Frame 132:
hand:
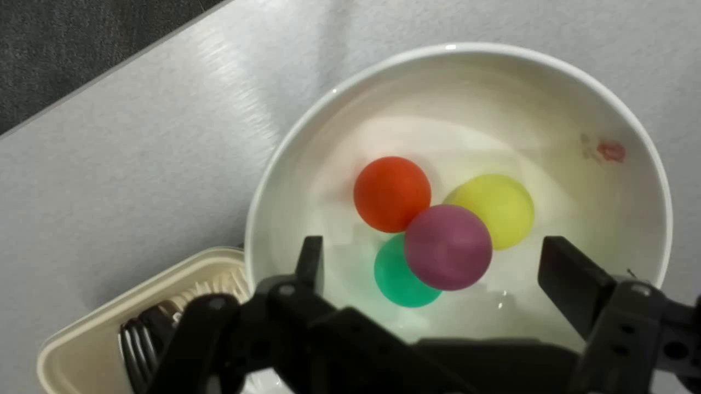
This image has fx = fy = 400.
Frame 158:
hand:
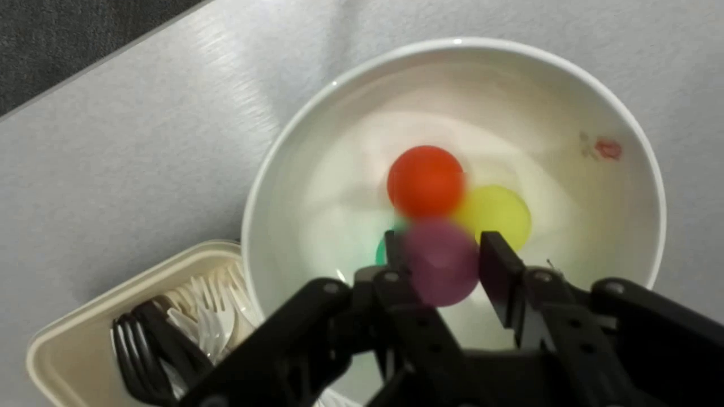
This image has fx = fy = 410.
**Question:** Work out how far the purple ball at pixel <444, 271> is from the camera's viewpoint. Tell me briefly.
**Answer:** About 0.173 m.

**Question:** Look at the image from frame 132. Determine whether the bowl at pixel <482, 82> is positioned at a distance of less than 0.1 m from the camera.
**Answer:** no

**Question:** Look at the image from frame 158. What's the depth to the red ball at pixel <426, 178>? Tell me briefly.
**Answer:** The depth is 0.215 m.

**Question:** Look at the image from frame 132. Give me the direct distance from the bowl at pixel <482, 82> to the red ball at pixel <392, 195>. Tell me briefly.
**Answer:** I'd say 0.071 m.

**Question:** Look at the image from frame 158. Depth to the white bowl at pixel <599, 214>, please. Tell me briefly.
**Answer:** The white bowl at pixel <599, 214> sits about 0.198 m away.

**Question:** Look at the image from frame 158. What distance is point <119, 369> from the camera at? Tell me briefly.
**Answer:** Depth: 0.263 m.

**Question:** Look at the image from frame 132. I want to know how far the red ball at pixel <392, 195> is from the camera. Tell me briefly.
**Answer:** Close to 0.212 m.

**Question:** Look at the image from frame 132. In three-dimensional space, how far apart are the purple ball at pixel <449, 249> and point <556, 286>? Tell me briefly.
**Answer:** 0.047 m or so.

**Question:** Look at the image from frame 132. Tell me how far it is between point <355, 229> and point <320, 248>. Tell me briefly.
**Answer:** roughly 0.094 m

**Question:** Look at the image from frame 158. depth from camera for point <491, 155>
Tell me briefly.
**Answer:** Somewhere near 0.226 m.

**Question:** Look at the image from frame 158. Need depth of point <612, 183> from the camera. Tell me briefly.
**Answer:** Its depth is about 0.183 m.

